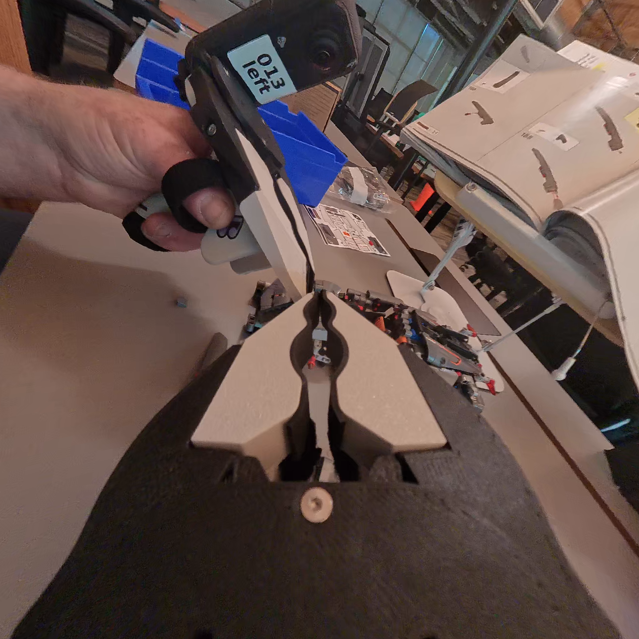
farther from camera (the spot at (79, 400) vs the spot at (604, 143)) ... the spot at (604, 143)
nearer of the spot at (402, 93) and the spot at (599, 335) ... the spot at (599, 335)
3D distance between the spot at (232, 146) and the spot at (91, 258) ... 19.4 cm
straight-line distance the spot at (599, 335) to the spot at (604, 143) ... 80.7 cm
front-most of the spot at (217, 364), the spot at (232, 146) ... the spot at (217, 364)
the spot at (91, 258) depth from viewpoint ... 23.9 cm
